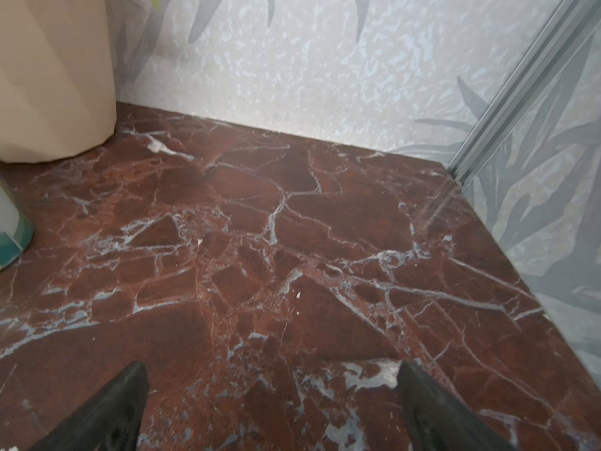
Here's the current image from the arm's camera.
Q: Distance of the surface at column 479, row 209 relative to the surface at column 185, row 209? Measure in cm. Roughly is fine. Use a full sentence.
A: The 3D distance between the surface at column 185, row 209 and the surface at column 479, row 209 comes to 48 centimetres.
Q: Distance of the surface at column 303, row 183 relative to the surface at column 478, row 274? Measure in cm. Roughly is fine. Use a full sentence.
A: The 3D distance between the surface at column 478, row 274 and the surface at column 303, row 183 comes to 21 centimetres.
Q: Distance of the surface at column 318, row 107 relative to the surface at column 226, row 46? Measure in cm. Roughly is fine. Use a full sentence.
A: The 3D distance between the surface at column 226, row 46 and the surface at column 318, row 107 comes to 16 centimetres.
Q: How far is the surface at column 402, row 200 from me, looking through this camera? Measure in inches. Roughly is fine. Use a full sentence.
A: Relative to the camera, the surface at column 402, row 200 sits at a depth of 14 inches.
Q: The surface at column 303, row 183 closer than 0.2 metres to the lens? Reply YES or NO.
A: NO
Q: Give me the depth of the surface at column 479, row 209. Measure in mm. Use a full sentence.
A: From where the picture was taken, the surface at column 479, row 209 is about 477 millimetres away.
